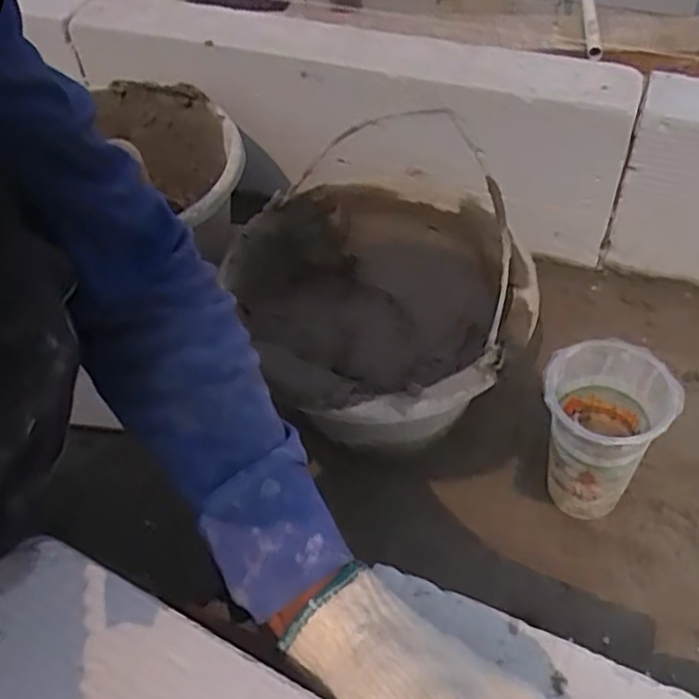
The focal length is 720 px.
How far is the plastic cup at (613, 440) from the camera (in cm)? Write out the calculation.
Endpoints: (597, 340), (597, 520)
Physical span ≈ 14.6 cm
Span in pixels = 520 - 340 = 180 px
Depth = focal length * physical span / span in pixels = 720 * 14.6 / 180 = 58.4 cm
